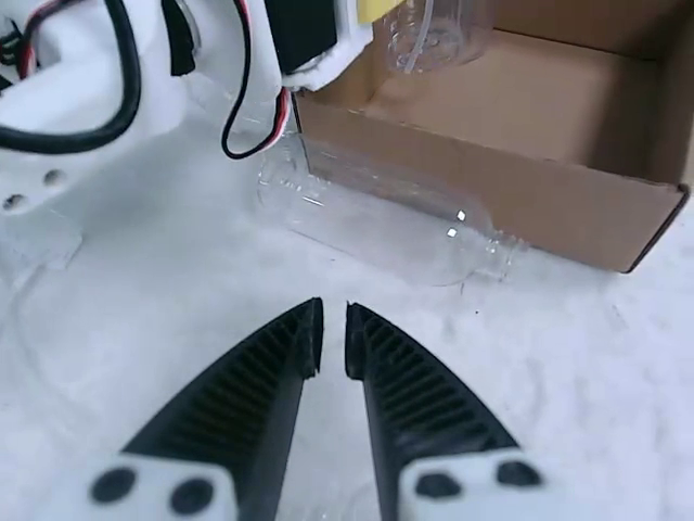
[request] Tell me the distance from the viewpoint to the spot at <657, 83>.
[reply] Around 27.0 centimeters.
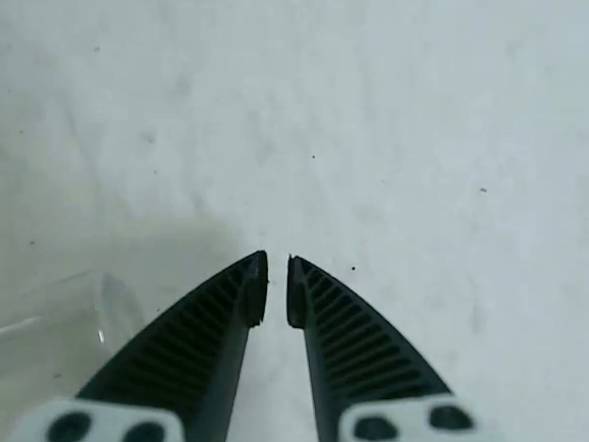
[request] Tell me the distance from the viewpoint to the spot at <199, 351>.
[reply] Around 9.5 centimeters.
